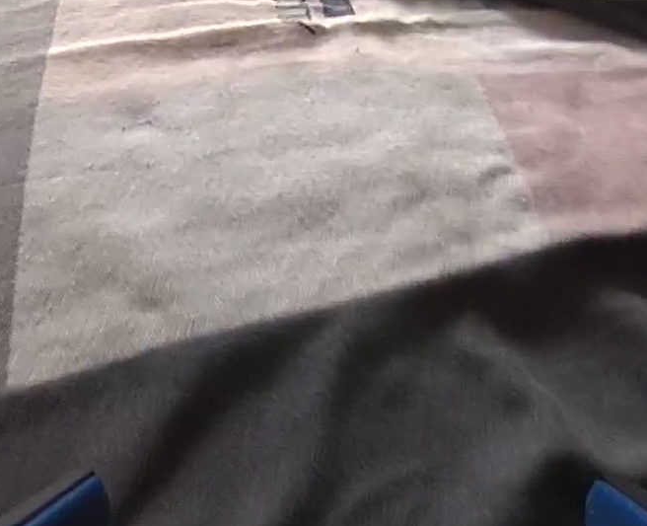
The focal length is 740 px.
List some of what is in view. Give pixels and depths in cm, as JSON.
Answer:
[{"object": "bed", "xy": [179, 135], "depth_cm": 25.5}]

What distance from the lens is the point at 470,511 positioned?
17.2 centimetres

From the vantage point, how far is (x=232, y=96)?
26.8 cm

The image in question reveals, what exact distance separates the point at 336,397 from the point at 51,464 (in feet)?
0.26

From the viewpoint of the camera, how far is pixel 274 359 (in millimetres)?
197

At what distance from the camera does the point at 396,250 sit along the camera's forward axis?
0.23m

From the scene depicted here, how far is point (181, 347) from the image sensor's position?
198 mm

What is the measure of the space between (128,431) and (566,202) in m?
0.16

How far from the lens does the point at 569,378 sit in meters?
0.20

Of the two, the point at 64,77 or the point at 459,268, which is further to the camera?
the point at 64,77

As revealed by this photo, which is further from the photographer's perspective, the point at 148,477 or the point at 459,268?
the point at 459,268

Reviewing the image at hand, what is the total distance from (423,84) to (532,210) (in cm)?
7.2

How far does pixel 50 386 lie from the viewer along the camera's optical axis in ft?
0.64

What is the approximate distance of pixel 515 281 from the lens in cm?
21.1

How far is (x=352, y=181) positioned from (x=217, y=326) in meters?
0.07

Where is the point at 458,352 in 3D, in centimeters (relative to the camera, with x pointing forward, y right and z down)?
(20.0, 3.7, 2.5)

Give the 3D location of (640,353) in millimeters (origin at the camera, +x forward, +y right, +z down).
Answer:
(199, 92, 26)

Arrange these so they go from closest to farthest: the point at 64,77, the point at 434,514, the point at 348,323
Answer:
the point at 434,514
the point at 348,323
the point at 64,77
